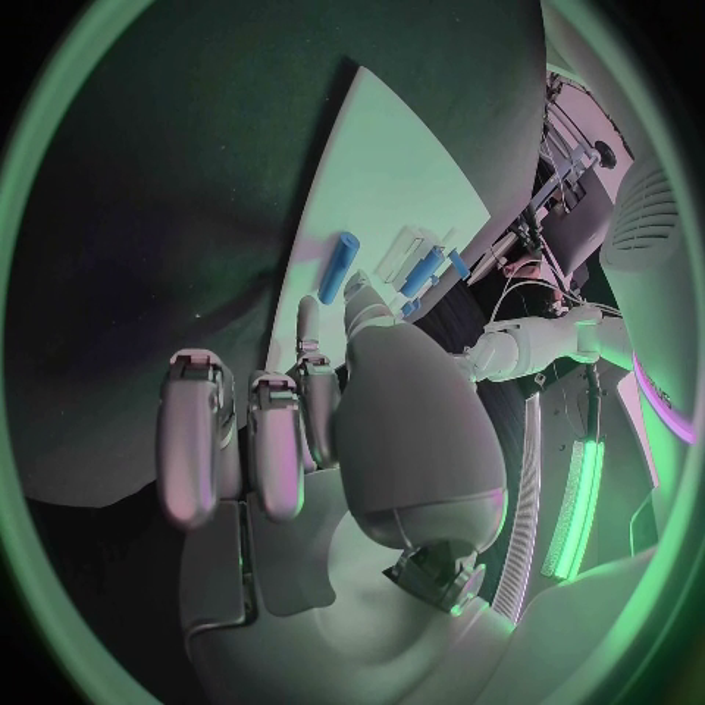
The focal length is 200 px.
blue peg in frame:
Yes
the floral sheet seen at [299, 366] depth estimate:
No floral sheet in view
